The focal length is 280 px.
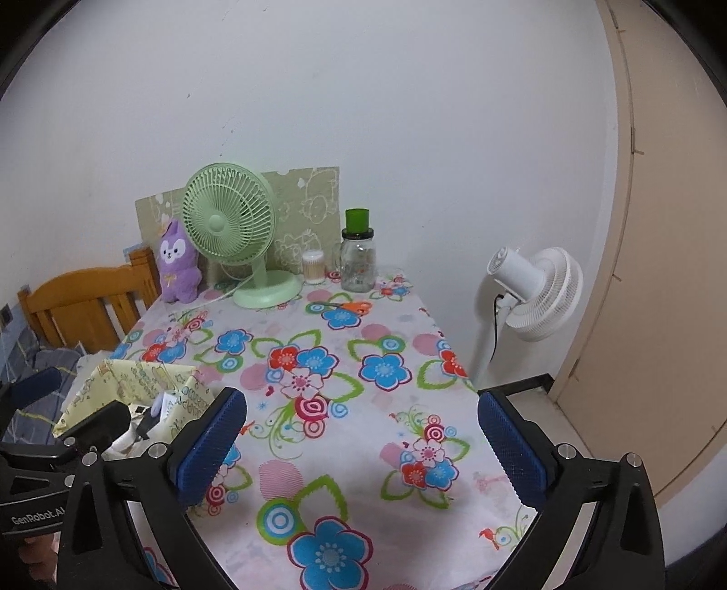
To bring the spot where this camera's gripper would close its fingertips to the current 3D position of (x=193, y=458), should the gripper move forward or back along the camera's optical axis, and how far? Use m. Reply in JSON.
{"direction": "back", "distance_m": 0.064}

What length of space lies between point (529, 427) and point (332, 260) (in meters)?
0.71

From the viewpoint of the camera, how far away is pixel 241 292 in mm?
625

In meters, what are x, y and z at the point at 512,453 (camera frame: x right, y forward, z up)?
(0.051, 0.076, -0.048)

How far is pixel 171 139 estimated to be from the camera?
0.50 m

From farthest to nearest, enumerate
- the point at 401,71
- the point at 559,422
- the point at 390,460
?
the point at 559,422
the point at 401,71
the point at 390,460

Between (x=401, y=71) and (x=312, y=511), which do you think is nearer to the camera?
(x=312, y=511)

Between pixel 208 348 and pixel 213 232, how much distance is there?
0.722ft

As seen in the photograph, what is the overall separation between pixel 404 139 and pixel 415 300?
0.41m

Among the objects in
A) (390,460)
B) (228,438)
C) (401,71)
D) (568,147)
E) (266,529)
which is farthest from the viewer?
(568,147)

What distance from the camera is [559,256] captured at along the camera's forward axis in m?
0.61

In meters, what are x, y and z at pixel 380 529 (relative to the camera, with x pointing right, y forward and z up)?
(0.019, 0.218, -0.220)

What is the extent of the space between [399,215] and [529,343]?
2.684 ft

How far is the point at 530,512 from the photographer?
0.21 metres

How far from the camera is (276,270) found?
710 mm

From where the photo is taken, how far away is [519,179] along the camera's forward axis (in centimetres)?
68.2

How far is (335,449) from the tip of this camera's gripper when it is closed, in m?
0.22

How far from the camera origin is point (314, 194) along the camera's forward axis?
0.66 metres

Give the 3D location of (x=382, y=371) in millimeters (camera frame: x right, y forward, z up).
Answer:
(33, 426, -94)

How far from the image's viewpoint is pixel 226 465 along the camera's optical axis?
27.6cm

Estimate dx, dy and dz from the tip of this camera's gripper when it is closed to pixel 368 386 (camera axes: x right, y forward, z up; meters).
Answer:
(0.009, 0.270, -0.074)

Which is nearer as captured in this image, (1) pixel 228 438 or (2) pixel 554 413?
(1) pixel 228 438

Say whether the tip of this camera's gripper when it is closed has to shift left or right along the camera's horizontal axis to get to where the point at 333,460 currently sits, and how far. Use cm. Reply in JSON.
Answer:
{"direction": "left", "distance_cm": 3.4}

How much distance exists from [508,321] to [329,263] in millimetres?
537

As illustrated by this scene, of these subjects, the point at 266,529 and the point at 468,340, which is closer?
the point at 266,529

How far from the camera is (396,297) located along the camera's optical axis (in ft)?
2.06

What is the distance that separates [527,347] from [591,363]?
33.6 cm
